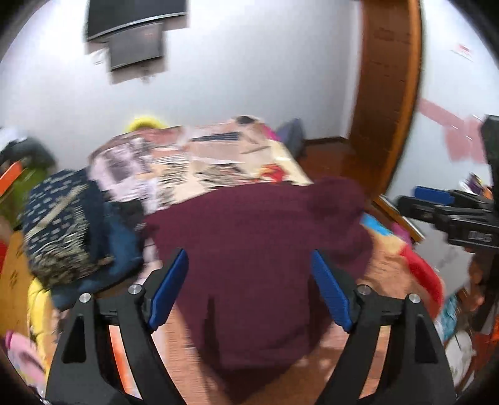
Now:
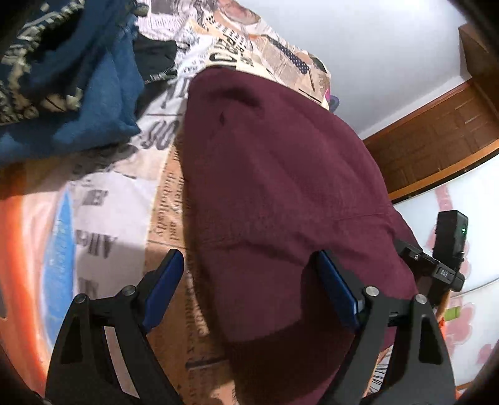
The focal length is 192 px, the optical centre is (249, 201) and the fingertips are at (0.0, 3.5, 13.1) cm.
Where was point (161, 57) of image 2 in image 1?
[137, 212]
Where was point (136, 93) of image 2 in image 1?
[133, 241]
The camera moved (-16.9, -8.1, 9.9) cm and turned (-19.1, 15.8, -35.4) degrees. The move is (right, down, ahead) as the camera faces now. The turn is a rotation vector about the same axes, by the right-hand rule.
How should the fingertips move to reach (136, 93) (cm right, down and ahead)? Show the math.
In image 1: (133, 241)
Lens distortion: too large to triangulate
Estimated depth ≈ 11.9 cm
Right of the camera ≈ -9.4 cm
Down from the camera ≈ -8.9 cm
Offset = (right, down, depth) − fingertips = (-9.4, -8.9, 11.9) − (0.0, 3.5, 13.1) = (-9.4, -12.4, -1.2) cm
If I closed now, would that point be between the fingertips? no
